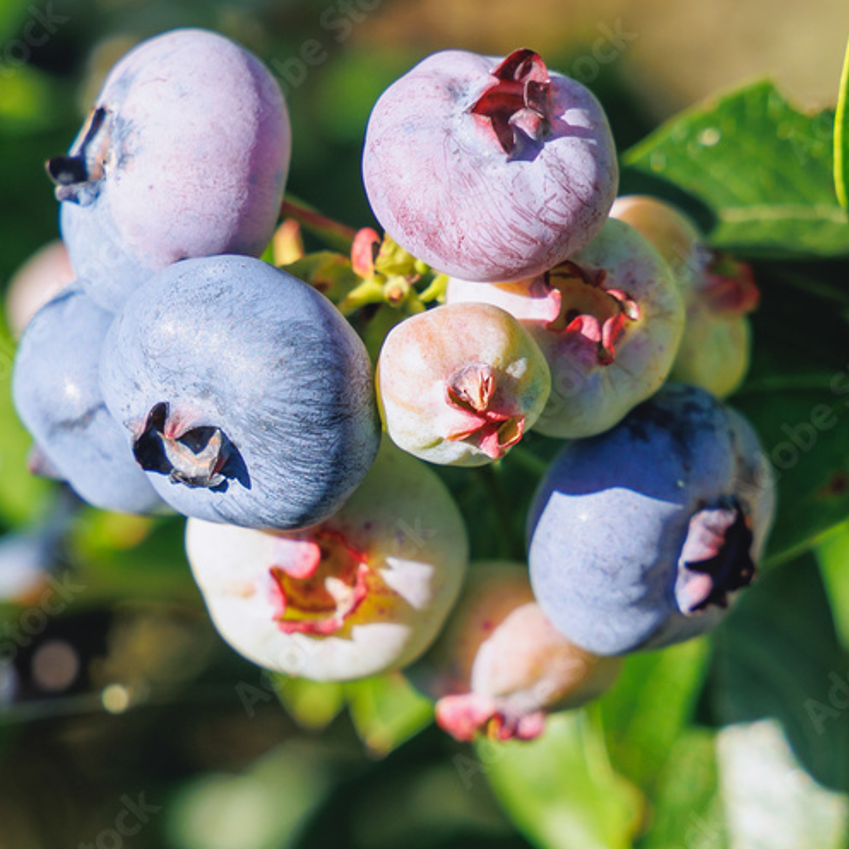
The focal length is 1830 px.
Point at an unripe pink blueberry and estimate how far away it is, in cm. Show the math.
Position in the image: (338, 579)
Edges: (211, 617), (464, 538)
Span in the image = sqrt((464 - 211)^2 + (617 - 538)^2) = 265 px
True span ≈ 1.5 cm
Depth = focal length * true span / span in the image = 1830 * 1.5 / 265 = 10.4 cm
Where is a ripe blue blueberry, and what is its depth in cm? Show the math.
Position in the image: (172, 163)
Edges: (86, 290), (250, 53)
Span in the image = sqrt((250 - 86)^2 + (290 - 53)^2) = 288 px
True span ≈ 1.5 cm
Depth = focal length * true span / span in the image = 1830 * 1.5 / 288 = 9.5 cm
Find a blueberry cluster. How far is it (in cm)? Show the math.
Position in the image: (399, 363)
Edges: (50, 173), (754, 574)
Span in the image = sqrt((754 - 50)^2 + (574 - 173)^2) = 810 px
True span ≈ 4.3 cm
Depth = focal length * true span / span in the image = 1830 * 4.3 / 810 = 9.7 cm
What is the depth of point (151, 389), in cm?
8.9
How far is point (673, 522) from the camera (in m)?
0.097
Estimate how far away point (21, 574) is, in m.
0.140
